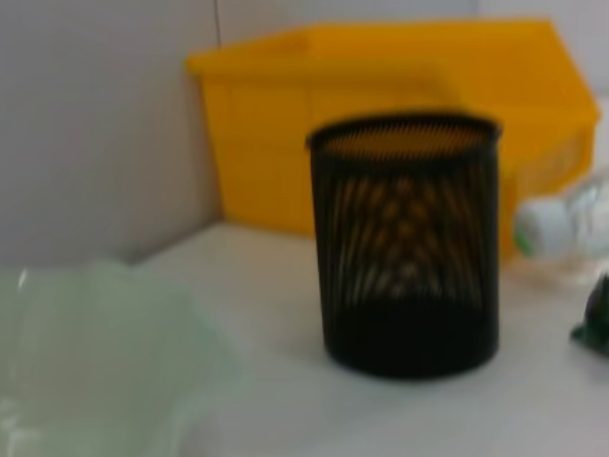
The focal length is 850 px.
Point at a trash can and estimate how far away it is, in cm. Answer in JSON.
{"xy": [404, 183], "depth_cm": 33.9}
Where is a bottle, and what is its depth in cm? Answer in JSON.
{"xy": [582, 239], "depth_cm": 44.6}
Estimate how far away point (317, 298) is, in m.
0.464
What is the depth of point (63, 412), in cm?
37.2
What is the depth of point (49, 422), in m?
0.369
